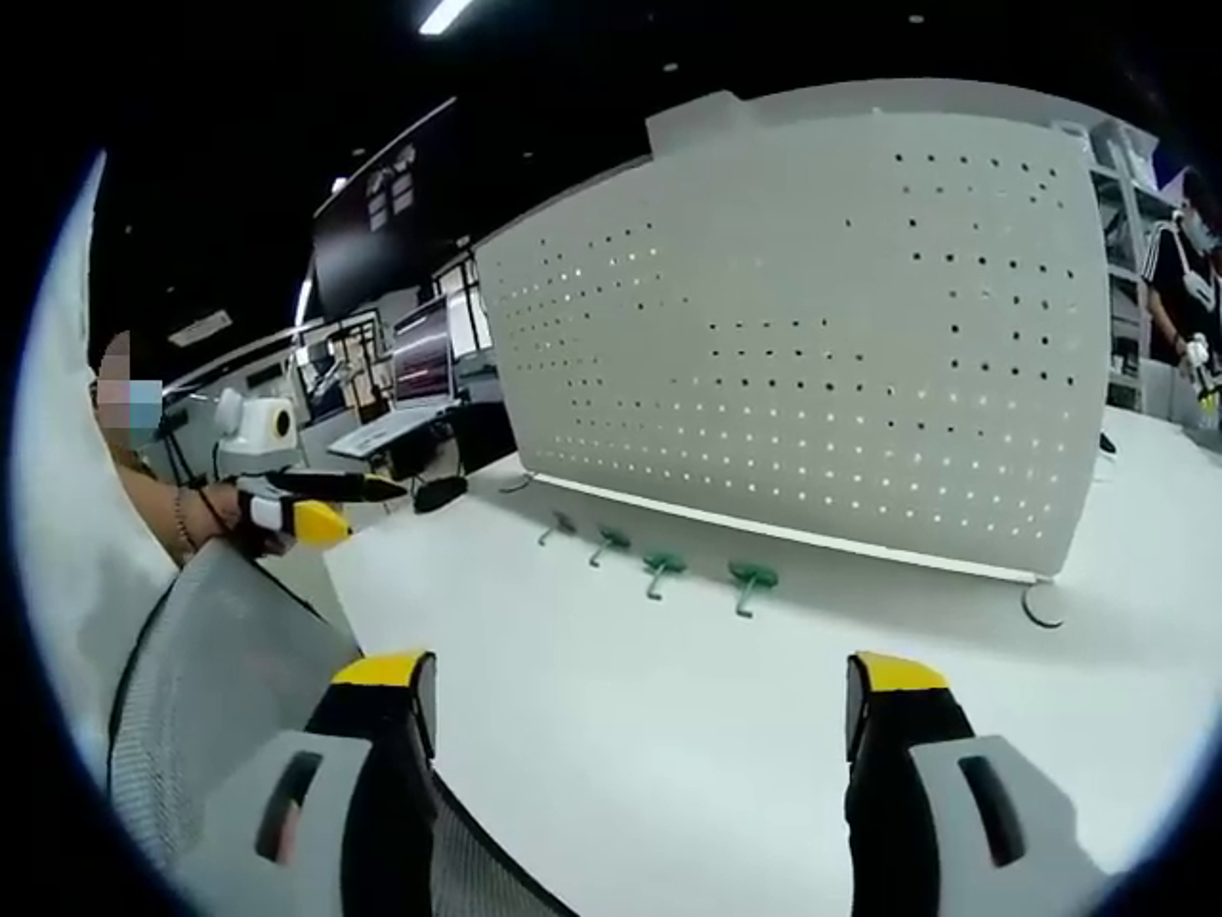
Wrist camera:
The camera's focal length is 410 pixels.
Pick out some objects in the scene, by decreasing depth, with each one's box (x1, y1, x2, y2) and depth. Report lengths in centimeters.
- large black monitor: [311, 99, 456, 321], 64.0 cm
- green hook: [588, 525, 630, 567], 42.3 cm
- green hook: [643, 552, 687, 600], 36.6 cm
- green hook: [729, 562, 779, 619], 32.5 cm
- white pegboard: [477, 115, 1107, 575], 24.3 cm

